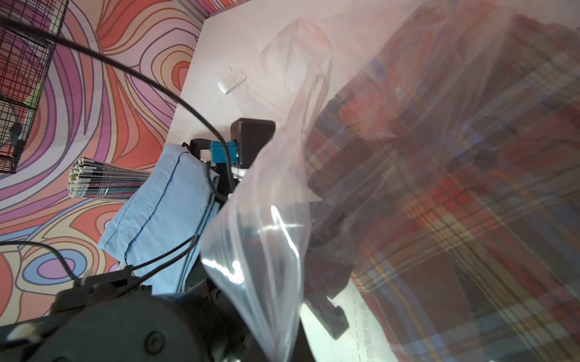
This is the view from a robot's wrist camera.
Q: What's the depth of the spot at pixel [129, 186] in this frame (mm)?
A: 495 mm.
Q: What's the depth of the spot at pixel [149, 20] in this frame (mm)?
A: 593 mm.
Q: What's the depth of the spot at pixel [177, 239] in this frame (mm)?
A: 325 mm.
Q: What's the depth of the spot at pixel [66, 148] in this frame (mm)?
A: 527 mm.
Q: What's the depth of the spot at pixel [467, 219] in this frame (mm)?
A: 165 mm.
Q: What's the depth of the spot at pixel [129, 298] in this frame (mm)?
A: 80 mm.
